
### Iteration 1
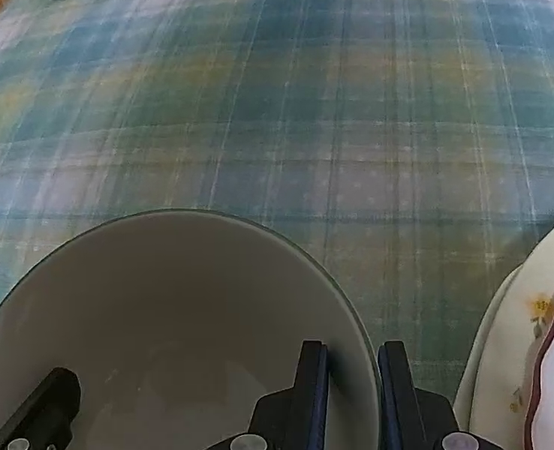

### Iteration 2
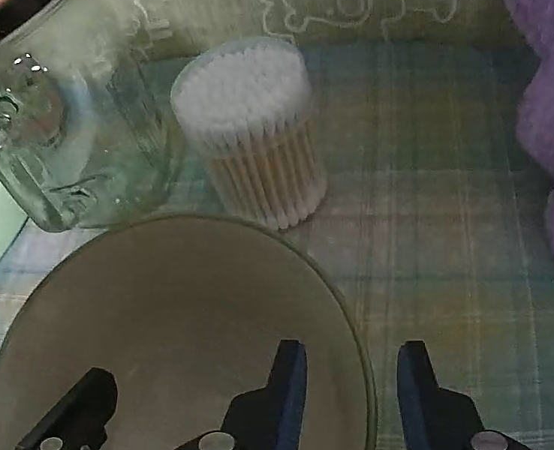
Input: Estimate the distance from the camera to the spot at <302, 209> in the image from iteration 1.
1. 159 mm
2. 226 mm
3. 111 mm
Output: 2. 226 mm

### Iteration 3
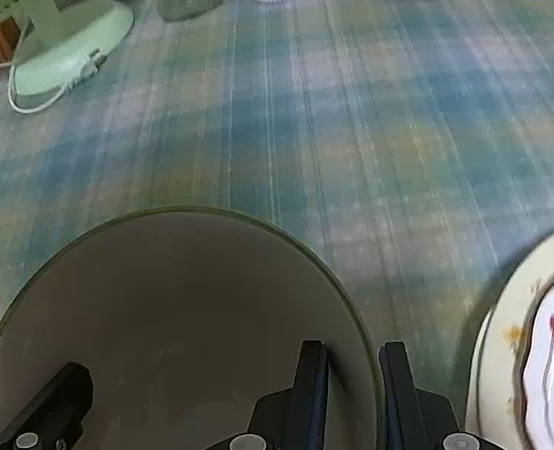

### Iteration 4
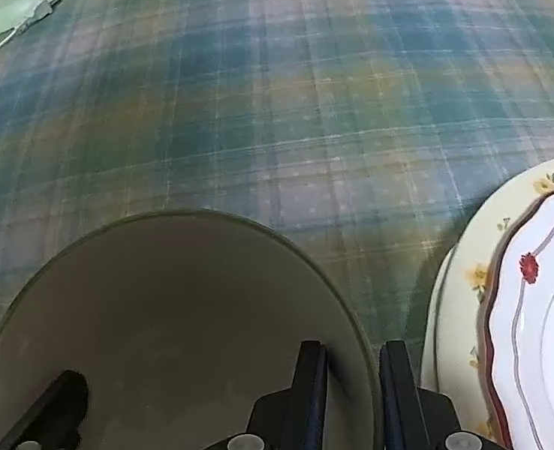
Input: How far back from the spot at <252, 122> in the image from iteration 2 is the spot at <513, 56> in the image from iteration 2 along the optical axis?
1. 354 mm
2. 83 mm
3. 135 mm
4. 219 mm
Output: 2. 83 mm
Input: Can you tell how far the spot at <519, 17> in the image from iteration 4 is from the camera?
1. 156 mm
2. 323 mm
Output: 2. 323 mm

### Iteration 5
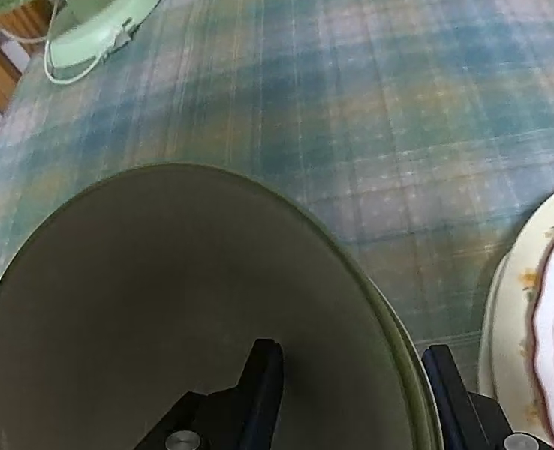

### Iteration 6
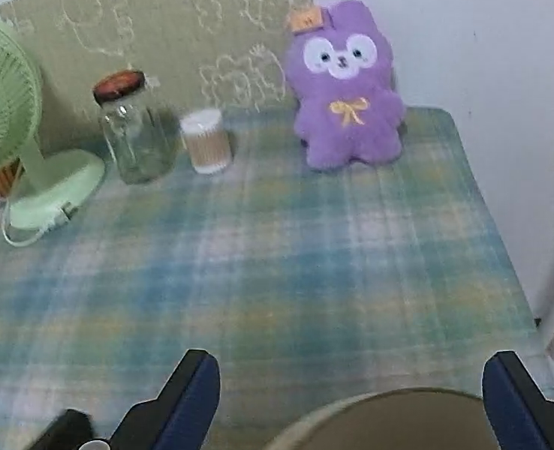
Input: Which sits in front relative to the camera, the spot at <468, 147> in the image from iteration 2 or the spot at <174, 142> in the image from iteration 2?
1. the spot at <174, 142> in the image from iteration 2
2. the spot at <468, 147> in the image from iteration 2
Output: 2. the spot at <468, 147> in the image from iteration 2
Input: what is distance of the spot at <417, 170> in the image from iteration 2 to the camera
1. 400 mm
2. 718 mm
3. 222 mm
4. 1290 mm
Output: 3. 222 mm
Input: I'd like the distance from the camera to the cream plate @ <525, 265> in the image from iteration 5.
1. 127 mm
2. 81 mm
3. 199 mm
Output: 3. 199 mm
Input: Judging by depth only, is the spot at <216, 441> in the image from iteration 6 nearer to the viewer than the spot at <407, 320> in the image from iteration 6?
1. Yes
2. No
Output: 1. Yes
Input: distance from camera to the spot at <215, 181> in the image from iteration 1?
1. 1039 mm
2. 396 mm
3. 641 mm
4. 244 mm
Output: 4. 244 mm
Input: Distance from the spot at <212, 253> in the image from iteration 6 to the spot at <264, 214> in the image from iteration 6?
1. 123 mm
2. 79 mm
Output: 2. 79 mm
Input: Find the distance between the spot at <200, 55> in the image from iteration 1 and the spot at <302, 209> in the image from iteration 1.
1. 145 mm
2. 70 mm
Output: 1. 145 mm
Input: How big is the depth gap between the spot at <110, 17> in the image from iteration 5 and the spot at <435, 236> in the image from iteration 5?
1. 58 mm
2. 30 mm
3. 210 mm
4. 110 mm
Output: 3. 210 mm
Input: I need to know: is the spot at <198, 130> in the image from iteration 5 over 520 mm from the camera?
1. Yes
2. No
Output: 2. No
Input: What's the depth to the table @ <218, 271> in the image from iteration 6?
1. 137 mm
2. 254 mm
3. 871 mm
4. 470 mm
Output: 4. 470 mm
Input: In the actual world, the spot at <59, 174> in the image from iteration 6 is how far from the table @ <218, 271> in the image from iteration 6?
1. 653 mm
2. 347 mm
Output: 2. 347 mm
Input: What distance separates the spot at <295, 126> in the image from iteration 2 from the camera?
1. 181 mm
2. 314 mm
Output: 1. 181 mm
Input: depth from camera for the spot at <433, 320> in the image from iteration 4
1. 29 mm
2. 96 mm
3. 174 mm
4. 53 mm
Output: 3. 174 mm
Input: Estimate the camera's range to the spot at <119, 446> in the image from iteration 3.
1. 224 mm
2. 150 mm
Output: 2. 150 mm
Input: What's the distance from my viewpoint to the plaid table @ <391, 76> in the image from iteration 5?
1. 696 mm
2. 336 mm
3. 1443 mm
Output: 2. 336 mm
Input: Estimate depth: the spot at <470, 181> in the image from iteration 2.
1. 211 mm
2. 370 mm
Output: 1. 211 mm
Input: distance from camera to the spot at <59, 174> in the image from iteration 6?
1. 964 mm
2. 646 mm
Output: 2. 646 mm
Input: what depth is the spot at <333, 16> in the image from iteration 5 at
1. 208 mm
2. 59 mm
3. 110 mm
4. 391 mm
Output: 4. 391 mm
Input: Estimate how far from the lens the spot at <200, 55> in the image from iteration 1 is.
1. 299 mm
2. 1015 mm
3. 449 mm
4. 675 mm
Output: 1. 299 mm
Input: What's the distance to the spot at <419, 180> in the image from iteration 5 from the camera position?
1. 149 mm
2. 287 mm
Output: 2. 287 mm
